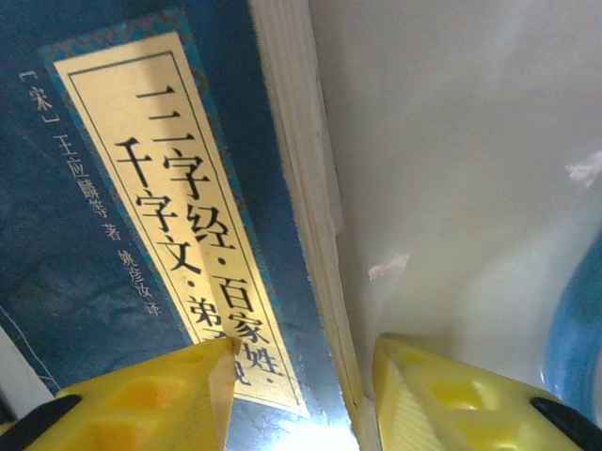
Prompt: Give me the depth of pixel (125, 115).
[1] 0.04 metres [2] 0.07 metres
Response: 2

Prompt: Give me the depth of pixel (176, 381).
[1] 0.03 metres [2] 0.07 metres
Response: 2

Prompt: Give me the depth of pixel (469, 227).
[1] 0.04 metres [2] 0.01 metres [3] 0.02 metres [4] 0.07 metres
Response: 4

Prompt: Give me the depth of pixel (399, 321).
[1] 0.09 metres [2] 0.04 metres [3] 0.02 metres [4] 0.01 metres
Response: 1

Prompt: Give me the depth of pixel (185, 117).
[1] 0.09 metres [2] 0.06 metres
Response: 2

